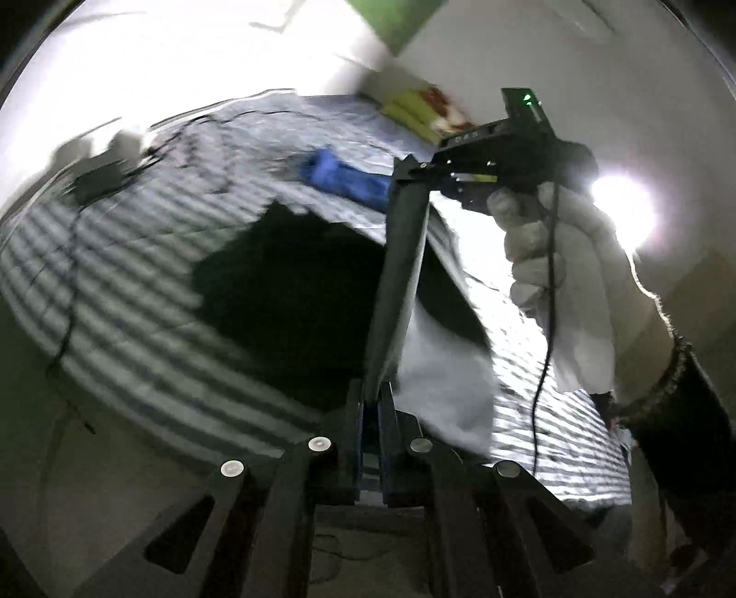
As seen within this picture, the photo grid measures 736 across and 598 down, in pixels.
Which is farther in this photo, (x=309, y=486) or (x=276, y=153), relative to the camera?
(x=276, y=153)

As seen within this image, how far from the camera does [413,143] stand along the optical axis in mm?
1156

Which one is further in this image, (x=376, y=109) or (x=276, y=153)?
(x=376, y=109)

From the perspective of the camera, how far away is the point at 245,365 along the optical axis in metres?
0.211

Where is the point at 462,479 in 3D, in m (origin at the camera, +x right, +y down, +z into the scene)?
(0.024, 0.044, 0.063)

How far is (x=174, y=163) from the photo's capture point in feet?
0.961

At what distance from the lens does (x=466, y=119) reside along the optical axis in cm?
129.0

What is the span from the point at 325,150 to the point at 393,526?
56.5cm

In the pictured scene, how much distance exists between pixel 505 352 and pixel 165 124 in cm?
72.0

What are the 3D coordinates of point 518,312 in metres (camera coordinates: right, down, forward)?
(0.331, -0.001, 0.573)

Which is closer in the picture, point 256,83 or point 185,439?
point 185,439

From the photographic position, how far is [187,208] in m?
0.268

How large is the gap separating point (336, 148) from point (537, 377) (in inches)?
25.92

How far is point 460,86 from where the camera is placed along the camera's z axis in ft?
4.504

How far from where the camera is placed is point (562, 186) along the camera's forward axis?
0.157 metres

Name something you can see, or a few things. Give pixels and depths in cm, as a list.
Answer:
- striped bed (138, 295): 18.8 cm

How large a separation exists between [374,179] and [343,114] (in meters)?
0.628

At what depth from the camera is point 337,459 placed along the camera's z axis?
0.078 meters
